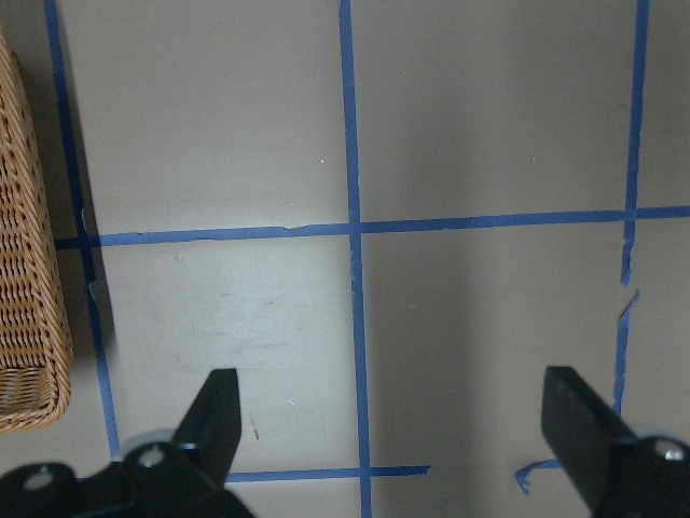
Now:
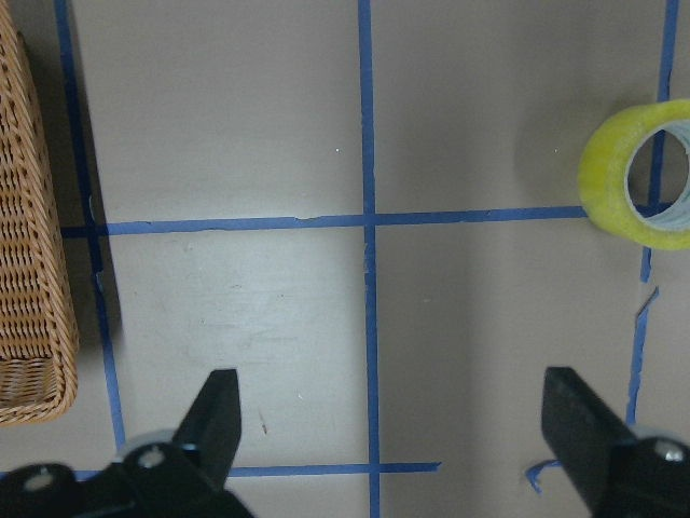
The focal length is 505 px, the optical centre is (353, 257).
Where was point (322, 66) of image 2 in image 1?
[307, 79]
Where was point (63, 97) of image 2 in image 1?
[55, 113]
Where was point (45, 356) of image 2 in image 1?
[40, 365]
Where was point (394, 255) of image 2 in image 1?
[379, 262]
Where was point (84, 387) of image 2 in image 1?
[78, 395]
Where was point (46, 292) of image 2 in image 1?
[40, 302]
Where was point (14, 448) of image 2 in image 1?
[10, 456]
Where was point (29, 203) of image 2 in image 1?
[23, 216]
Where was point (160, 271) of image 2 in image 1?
[151, 280]
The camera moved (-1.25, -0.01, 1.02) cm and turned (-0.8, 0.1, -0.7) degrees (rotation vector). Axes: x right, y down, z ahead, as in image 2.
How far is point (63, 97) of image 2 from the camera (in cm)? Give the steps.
Same point in image 1: (55, 113)
Lens distortion: small
Corrected for the turn = (55, 113) rotated by (0.8, -0.1, 0.7) degrees = (54, 102)
Parallax in x = 54 - 63 = -9 px, too small to triangulate
Estimated depth ~ 40.5 cm
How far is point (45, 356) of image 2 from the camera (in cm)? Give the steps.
Same point in image 1: (40, 365)
Lens distortion: small
Corrected for the turn = (40, 365) rotated by (0.8, -0.1, 0.7) degrees = (38, 354)
Parallax in x = 38 - 45 = -7 px, too small to triangulate
Estimated depth ~ 43.8 cm
